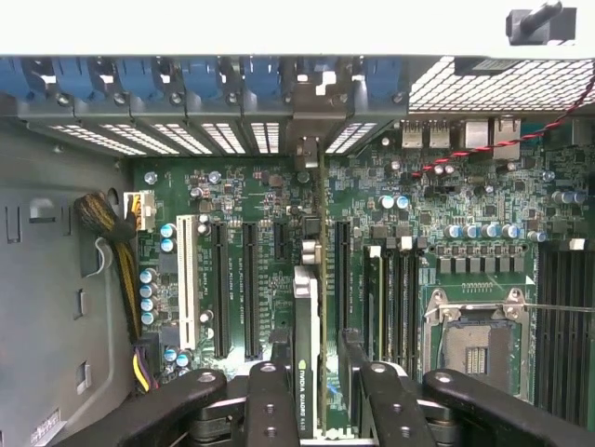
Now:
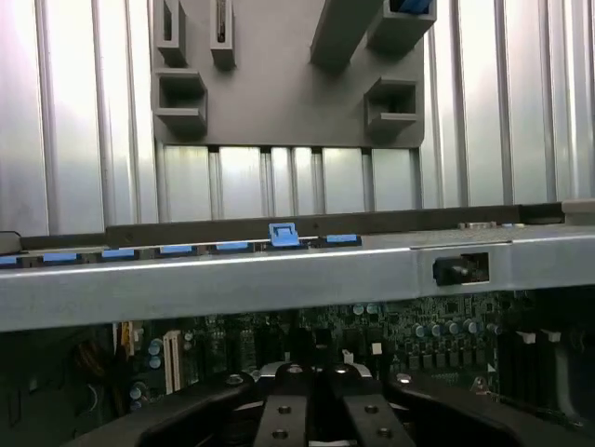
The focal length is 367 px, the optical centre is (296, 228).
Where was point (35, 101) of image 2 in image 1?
out of view
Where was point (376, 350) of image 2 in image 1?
[406, 245]
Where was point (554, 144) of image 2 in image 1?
out of view
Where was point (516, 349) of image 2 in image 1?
[559, 260]
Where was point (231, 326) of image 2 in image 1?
[248, 214]
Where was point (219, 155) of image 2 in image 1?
hidden
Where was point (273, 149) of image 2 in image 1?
hidden
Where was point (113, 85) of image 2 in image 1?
out of view
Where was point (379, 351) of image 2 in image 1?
[409, 246]
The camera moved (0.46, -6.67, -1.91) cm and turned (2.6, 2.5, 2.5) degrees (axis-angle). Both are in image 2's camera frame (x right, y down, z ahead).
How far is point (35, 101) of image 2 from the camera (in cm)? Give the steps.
Match in image 1: out of view, so can't triangulate
Estimated depth ~ 26.9 cm
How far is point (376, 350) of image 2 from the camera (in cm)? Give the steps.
Match in image 1: (406, 245)
Lens distortion: small
Corrected for the turn = (406, 245) rotated by (-2.6, -2.5, -2.5) degrees = (390, 257)
Disparity in y = 257 - 350 = -93 px
Pixels from centre = 257 - 228 = 29 px
Depth = (focal length * move down - pixels from centre * move ahead) / disparity = (367 * (-6.67) - 29 * (-1.91)) / (-93) = (-2447.89 - (-55.39)) / (-93) = -2392.5 / (-93) = 25.7 cm
